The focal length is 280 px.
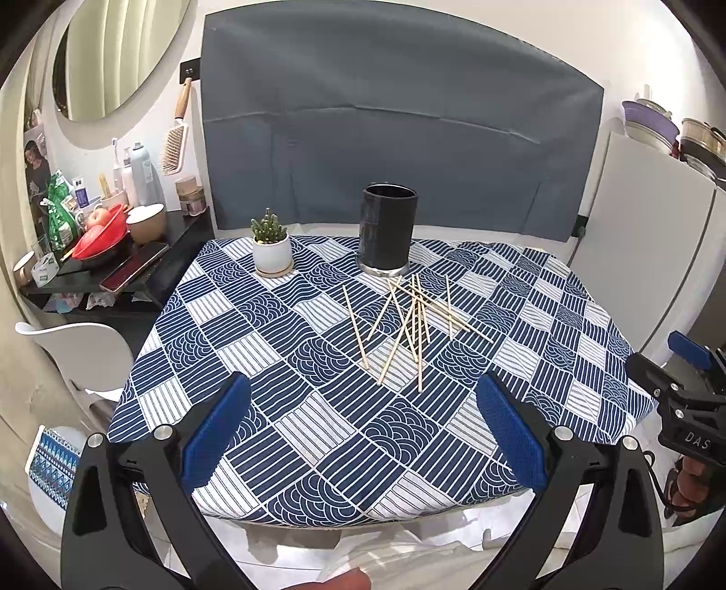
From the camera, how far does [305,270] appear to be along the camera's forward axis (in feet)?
1.845

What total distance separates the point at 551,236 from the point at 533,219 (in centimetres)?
12.8

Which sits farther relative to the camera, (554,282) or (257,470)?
(554,282)

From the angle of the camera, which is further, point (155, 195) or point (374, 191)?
point (155, 195)

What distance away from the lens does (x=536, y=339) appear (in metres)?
0.442

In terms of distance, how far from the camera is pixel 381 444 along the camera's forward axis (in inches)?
11.56

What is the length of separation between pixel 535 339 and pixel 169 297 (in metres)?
0.724

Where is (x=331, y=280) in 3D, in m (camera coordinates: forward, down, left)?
(0.539, -0.030, 0.058)

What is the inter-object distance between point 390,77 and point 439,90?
125mm

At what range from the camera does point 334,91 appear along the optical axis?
51.7 cm

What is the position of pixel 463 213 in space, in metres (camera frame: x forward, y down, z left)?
(0.749, -0.238, -0.295)

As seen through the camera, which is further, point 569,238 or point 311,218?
point 569,238

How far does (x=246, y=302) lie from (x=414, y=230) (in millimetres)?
506

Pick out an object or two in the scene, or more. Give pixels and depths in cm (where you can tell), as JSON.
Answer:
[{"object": "sticks", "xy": [405, 321], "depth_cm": 45.0}, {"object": "black cup", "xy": [388, 229], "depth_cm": 51.0}, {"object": "table", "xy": [603, 422]}, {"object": "small plant", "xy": [271, 248], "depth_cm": 49.5}]

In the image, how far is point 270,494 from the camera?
0.231 metres

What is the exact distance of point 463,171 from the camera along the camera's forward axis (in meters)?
0.666

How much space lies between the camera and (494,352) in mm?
417

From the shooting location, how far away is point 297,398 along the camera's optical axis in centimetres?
33.5
